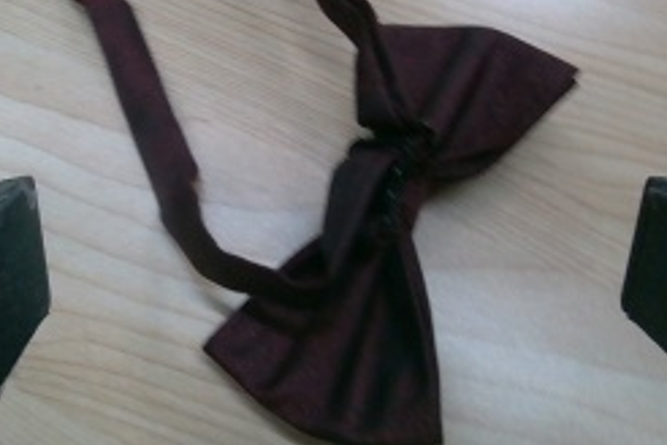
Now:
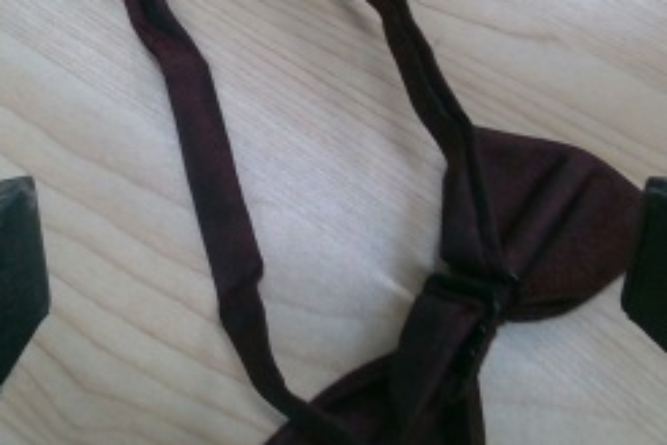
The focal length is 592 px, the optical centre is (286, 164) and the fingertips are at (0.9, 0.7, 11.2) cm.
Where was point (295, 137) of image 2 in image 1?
[219, 59]
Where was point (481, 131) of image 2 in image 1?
[389, 27]
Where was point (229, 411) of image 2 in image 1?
[178, 309]
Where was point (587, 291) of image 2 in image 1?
[504, 142]
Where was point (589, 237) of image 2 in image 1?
[500, 98]
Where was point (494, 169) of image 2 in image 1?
[406, 58]
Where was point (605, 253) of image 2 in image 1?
[515, 106]
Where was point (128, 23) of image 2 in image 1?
out of view
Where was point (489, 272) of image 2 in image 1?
[400, 123]
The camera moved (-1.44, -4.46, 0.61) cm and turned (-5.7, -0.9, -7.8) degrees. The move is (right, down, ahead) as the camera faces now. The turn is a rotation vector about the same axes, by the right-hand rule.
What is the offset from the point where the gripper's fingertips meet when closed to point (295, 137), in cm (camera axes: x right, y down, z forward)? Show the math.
Match in image 1: (219, 59)
Lens distortion: small
With the camera's turn undone = (219, 59) rotated by (5.7, 0.9, 7.8) degrees = (246, -10)
Parallax in y = -10 - 137 = -147 px
Pixels from centre = -10 - 164 = -174 px
Depth = (focal length * move down - pixels from centre * move ahead) / parallax = (592 * (-4.46) - (-174) * 0.61) / (-147) = (-2640.32 - (-106.14)) / (-147) = -2534.18 / (-147) = 17.2 cm
Right of the camera = (x - centre x) * depth / focal length = (295 - 286) * 17.2 / 592 = 0.3 cm
Down from the camera = (y - centre y) * depth / focal length = (137 - 164) * 17.2 / 592 = -0.8 cm
Offset = (right, down, depth) - fingertips = (0.3, -0.8, 17.2) - (0.9, 0.7, 11.2) = (-0.6, -1.5, 6.0) cm
Between the fingers? no
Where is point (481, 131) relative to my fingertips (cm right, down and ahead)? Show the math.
Match in image 1: (389, 27)
Lens distortion: small
With the camera's turn undone = (389, 27) rotated by (5.7, 0.9, 7.8) degrees = (424, -20)
Parallax in y = -20 - 131 = -151 px
Pixels from centre = -20 - 164 = -184 px
Depth = (focal length * move down - pixels from centre * move ahead) / parallax = (592 * (-4.46) - (-184) * 0.61) / (-151) = (-2640.32 - (-112.24)) / (-151) = -2528.08 / (-151) = 16.7 cm
Right of the camera = (x - centre x) * depth / focal length = (481 - 286) * 16.7 / 592 = 5.5 cm
Down from the camera = (y - centre y) * depth / focal length = (131 - 164) * 16.7 / 592 = -0.9 cm
Offset = (right, down, depth) - fingertips = (5.5, -0.9, 16.7) - (0.9, 0.7, 11.2) = (4.6, -1.6, 5.5) cm
Between the fingers? no
